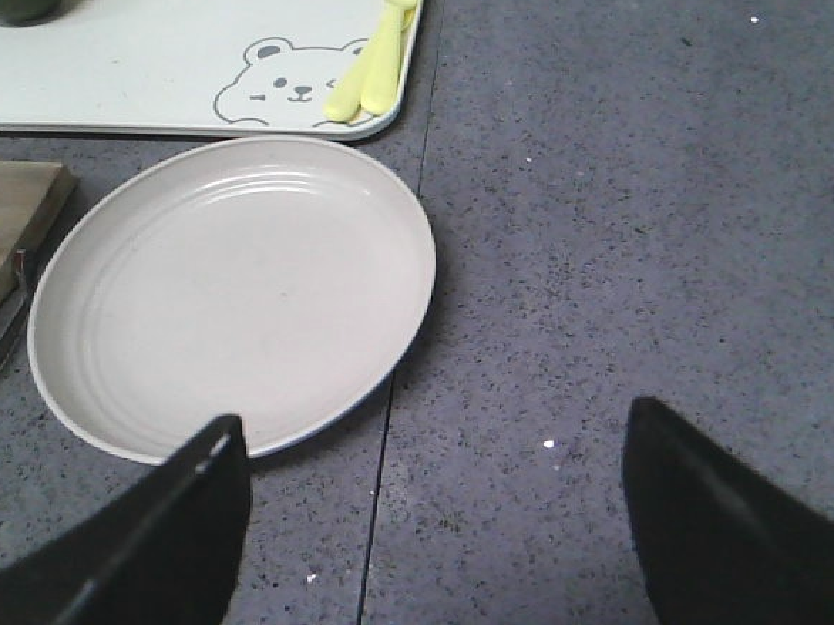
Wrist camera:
The distance from the fingertips to the plate @ (x=251, y=279) is 11.0 inches.
The Euclidean distance from the gripper fingertips to the cutting board @ (x=23, y=194) is 15.2 inches.
